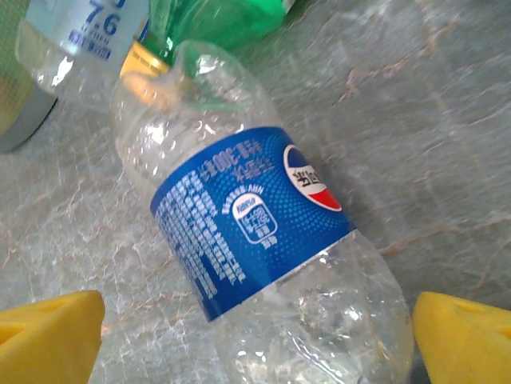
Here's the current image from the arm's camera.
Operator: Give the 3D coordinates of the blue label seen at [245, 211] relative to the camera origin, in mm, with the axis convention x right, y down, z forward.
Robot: (-4, 6, 84)
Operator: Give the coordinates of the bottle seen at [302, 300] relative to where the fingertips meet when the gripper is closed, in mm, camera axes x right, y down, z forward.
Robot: (11, -7, -14)
